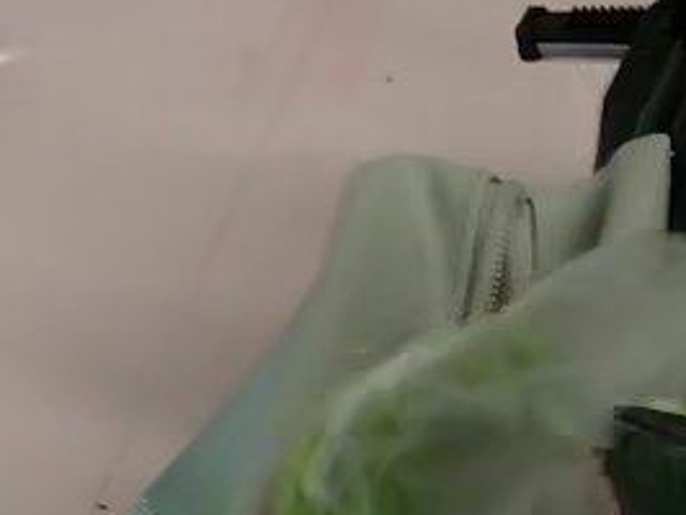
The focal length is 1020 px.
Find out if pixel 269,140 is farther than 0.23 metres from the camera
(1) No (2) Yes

(2)

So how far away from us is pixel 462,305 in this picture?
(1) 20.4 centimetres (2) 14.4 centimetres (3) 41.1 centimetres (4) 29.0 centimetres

(1)

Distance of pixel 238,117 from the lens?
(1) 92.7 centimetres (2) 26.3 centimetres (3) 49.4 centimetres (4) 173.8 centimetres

(3)

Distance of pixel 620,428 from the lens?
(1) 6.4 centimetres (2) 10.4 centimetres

(2)

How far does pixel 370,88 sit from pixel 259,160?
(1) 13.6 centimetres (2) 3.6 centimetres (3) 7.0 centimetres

(3)

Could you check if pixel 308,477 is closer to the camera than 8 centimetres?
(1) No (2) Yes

(1)

